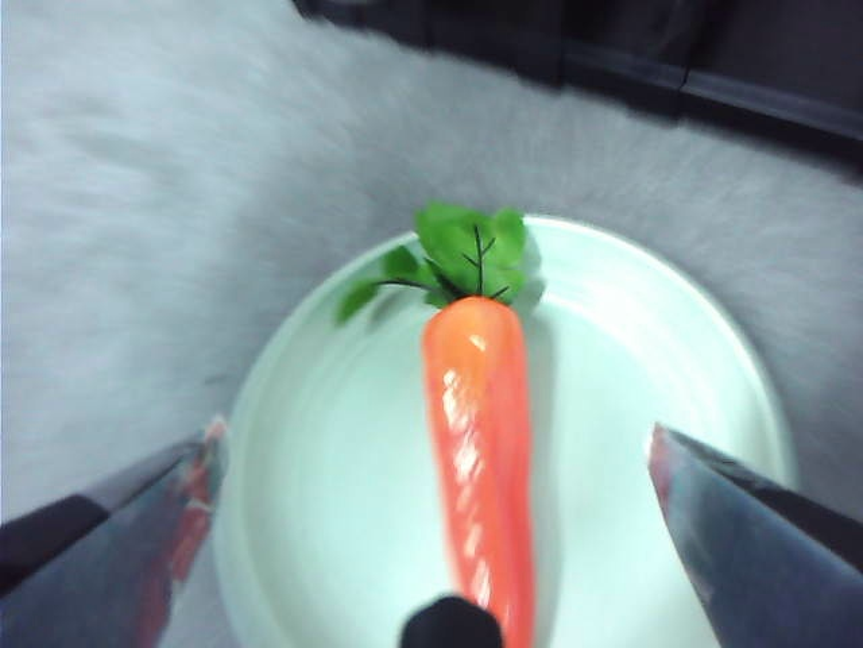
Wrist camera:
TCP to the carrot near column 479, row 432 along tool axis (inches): 2.6
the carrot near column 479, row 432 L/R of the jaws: right
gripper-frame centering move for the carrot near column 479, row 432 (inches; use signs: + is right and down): 0.5, 1.5
